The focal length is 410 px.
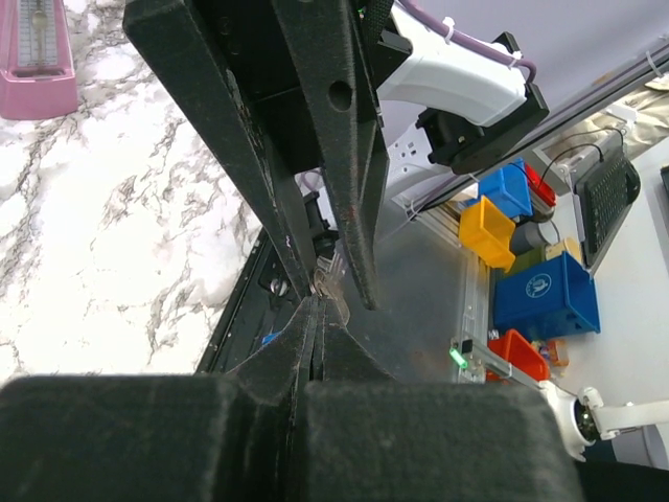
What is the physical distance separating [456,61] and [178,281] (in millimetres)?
464

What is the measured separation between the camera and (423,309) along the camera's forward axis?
89.4 centimetres

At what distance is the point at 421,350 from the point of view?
2.768ft

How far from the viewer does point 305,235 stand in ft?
0.558

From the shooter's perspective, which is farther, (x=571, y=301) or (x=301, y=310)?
(x=571, y=301)

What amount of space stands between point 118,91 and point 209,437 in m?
0.746

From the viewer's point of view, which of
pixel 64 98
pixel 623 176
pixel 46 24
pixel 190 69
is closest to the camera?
pixel 190 69

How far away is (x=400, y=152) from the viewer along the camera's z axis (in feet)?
1.633

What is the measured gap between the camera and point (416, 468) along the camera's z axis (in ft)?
0.095

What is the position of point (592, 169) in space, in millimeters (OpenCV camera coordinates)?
(440, -148, 699)

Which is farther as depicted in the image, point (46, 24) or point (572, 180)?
point (572, 180)

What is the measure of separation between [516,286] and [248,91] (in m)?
2.593

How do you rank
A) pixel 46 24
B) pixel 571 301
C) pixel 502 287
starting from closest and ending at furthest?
pixel 46 24 → pixel 571 301 → pixel 502 287

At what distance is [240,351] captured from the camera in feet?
2.007

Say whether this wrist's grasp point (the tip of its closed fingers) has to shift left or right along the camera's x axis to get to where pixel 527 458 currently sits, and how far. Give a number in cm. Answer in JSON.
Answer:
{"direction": "right", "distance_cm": 2.0}

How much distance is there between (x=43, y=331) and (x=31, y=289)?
5.3cm

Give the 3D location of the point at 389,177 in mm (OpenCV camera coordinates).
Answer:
(66, -100, 521)

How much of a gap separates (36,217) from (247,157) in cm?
50.9

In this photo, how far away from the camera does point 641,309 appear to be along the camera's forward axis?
211.5 cm

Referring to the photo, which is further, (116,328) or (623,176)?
(623,176)

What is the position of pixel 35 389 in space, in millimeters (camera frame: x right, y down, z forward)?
(-25, 11, 33)

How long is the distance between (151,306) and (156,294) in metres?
0.019

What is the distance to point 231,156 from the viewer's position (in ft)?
0.467

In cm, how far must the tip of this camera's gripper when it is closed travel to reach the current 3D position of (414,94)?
24.5

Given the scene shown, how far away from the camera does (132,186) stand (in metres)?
0.601

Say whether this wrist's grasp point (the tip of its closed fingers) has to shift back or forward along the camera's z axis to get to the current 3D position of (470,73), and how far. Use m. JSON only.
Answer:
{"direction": "forward", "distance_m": 0.184}

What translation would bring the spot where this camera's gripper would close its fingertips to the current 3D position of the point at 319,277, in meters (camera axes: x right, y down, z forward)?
(-0.001, -0.010, 0.021)
